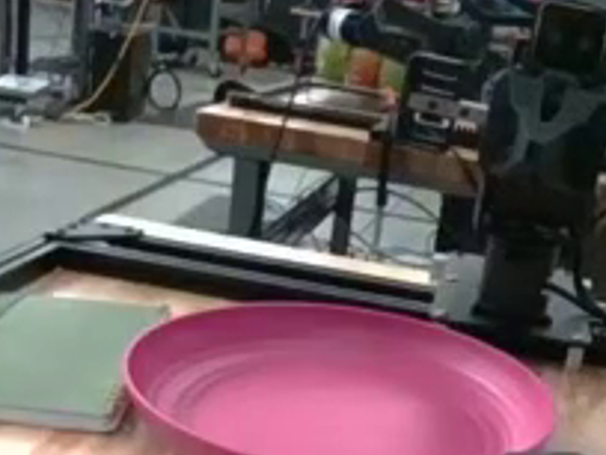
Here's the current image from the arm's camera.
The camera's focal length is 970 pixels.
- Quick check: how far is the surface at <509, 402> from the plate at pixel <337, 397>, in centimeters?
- 11 cm
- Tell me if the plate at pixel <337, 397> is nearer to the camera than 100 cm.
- yes
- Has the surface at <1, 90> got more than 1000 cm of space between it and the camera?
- no
